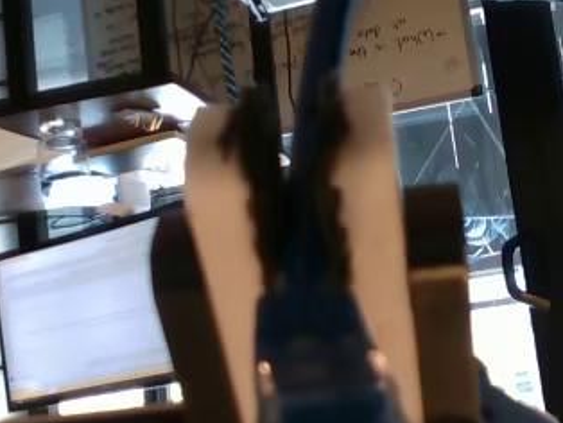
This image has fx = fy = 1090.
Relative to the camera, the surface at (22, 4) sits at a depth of 2.7 metres.
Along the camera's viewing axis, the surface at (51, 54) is 2.8 metres out.
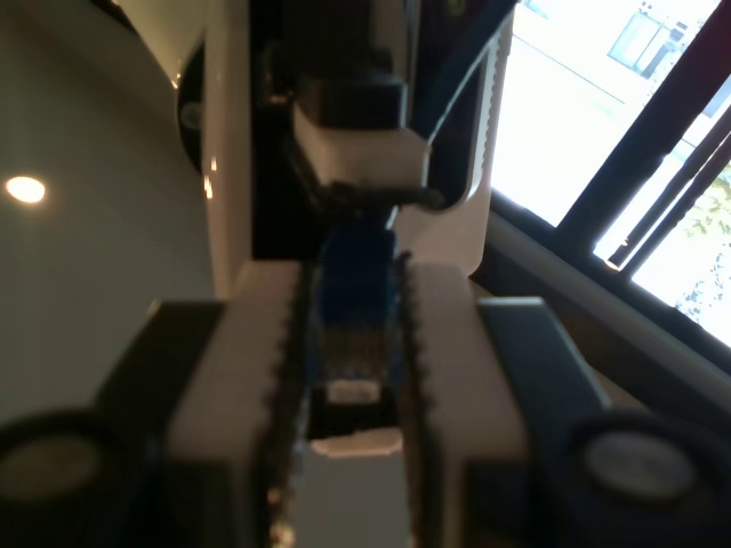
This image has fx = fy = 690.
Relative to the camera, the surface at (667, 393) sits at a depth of 2.1 metres.
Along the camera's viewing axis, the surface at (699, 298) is 2.1 metres out.
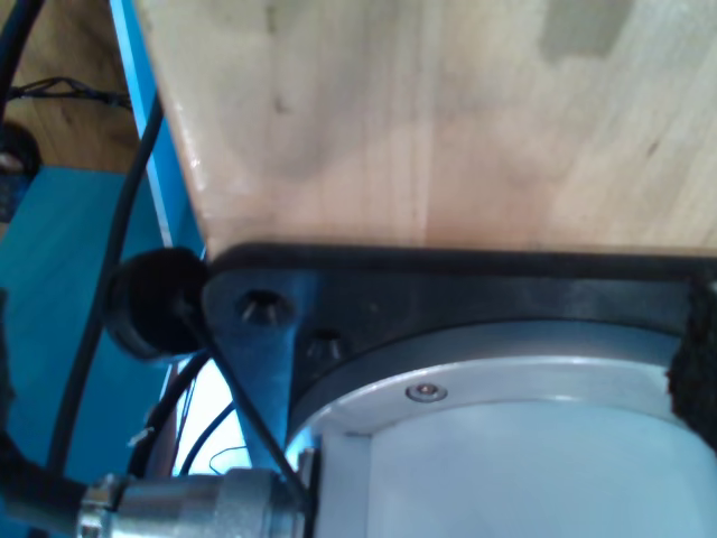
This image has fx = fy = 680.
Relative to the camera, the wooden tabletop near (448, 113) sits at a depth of 0.1 metres.
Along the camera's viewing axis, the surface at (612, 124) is 0.1 metres out.
